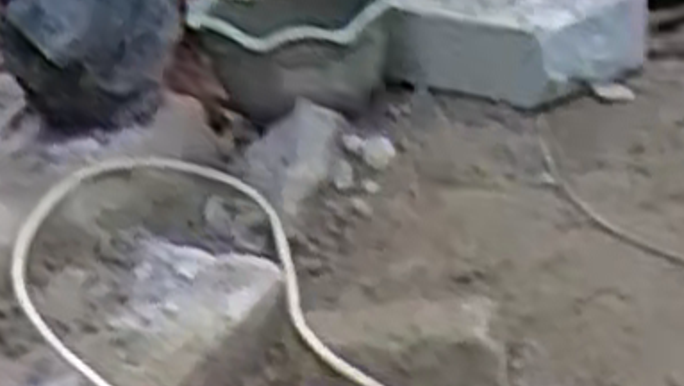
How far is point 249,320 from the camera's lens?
51.90 inches

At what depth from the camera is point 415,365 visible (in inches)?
47.68

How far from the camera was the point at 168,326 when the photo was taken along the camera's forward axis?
4.363 ft

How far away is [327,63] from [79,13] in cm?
26.5

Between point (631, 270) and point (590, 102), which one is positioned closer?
point (631, 270)

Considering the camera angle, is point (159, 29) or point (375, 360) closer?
point (375, 360)

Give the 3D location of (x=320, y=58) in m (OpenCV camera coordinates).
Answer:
(-0.022, -0.146, 1.544)

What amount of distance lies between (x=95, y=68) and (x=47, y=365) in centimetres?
34.3

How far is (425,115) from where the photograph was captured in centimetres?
167.3

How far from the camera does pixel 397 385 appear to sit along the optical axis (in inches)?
46.97

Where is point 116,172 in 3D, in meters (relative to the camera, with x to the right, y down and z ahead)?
(-0.240, -0.021, 1.541)

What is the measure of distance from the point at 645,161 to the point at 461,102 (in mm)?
243

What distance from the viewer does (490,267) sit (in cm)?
130.0

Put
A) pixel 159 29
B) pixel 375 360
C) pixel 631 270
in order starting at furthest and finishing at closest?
1. pixel 159 29
2. pixel 631 270
3. pixel 375 360

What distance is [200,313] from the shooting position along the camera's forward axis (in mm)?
1325

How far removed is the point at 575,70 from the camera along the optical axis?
159.5 centimetres

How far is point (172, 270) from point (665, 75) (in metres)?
0.778

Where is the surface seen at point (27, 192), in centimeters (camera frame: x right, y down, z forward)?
(-31.1, 0.1, 143.6)

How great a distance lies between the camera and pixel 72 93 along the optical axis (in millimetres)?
1519

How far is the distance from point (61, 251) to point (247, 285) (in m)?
0.198

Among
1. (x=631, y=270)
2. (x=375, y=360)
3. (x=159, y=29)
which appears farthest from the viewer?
(x=159, y=29)

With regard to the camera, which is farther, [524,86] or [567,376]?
[524,86]

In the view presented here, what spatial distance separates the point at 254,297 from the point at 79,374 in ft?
0.591
